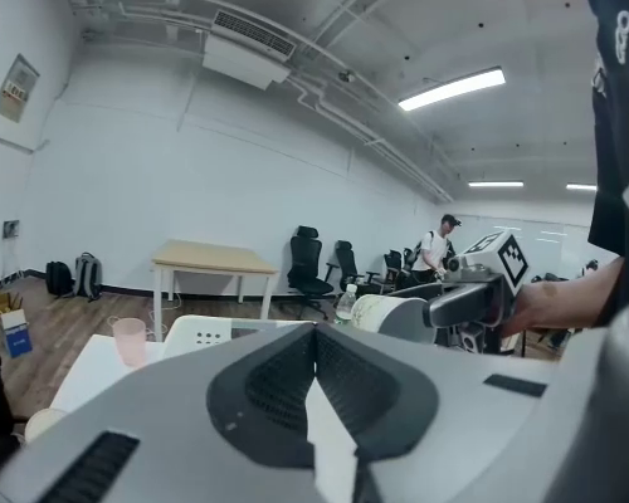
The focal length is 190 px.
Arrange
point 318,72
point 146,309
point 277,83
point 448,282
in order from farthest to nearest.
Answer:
point 277,83, point 318,72, point 146,309, point 448,282

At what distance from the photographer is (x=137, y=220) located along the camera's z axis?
5.487 ft

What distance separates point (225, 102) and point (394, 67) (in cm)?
242.7

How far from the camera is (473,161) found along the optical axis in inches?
147.41

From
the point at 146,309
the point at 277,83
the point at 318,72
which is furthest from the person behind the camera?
the point at 277,83

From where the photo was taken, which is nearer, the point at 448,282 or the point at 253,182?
the point at 448,282

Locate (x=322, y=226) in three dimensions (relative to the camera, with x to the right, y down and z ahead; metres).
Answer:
(0.135, -0.400, 3.081)

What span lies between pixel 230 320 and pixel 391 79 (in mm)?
3565

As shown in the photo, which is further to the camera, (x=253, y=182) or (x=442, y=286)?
(x=253, y=182)

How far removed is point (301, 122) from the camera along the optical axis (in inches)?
99.29

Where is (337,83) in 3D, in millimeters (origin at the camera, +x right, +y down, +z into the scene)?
(337, -2304, 2037)

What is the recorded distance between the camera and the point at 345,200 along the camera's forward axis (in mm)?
3243

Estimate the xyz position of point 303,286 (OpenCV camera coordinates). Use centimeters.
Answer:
(-13.7, 45.2, 246.4)

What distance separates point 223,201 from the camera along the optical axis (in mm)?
2199

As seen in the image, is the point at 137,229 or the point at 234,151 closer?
the point at 137,229

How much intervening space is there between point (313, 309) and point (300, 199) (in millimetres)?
1685

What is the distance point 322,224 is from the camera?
3.072 meters

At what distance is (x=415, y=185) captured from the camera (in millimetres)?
4420

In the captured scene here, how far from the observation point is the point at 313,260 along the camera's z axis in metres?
2.843

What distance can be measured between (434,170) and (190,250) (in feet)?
18.201

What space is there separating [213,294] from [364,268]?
109.17 inches

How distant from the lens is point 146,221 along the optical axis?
5.702 ft

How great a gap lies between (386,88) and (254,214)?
2.943 m
